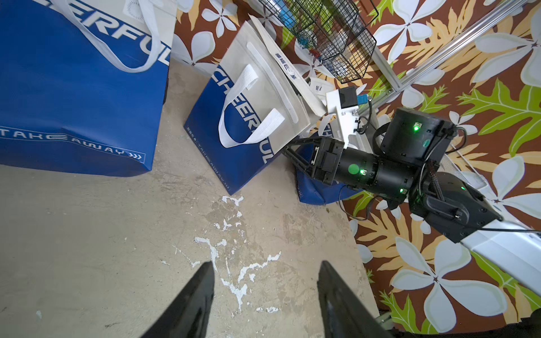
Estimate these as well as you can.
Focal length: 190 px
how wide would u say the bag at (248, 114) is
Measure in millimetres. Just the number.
185

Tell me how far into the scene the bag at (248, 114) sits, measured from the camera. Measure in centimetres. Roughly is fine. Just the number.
35

